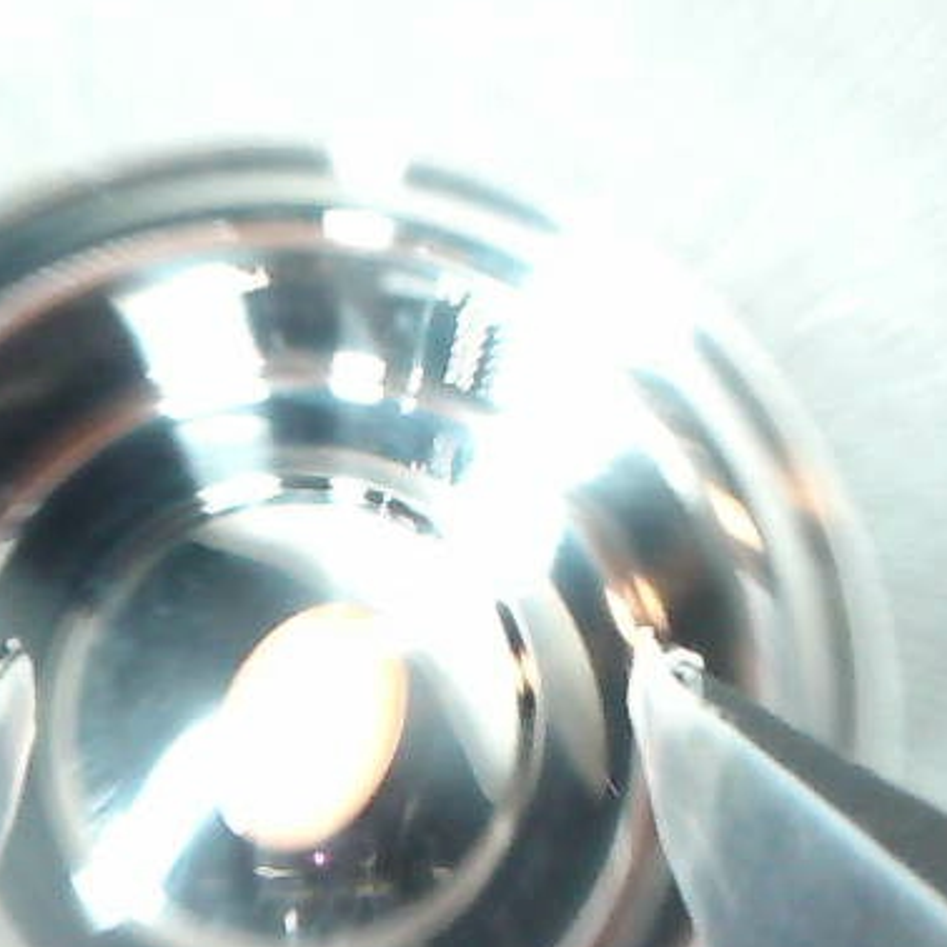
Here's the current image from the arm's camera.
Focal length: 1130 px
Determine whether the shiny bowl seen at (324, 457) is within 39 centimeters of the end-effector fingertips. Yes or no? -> Yes.
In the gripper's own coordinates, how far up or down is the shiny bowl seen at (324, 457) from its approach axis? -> 5.2 centimeters down.
